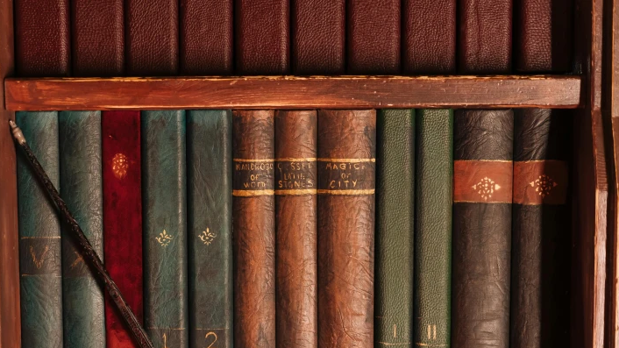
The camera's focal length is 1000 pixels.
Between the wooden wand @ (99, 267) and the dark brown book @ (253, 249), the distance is 14.0 cm.
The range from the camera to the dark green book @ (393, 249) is 91.4 cm.
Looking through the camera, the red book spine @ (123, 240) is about 92.0 cm away.
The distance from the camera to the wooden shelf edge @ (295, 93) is 88.8 cm.
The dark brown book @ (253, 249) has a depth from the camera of 91.5 cm.
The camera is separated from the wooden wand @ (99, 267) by 90.6 cm.
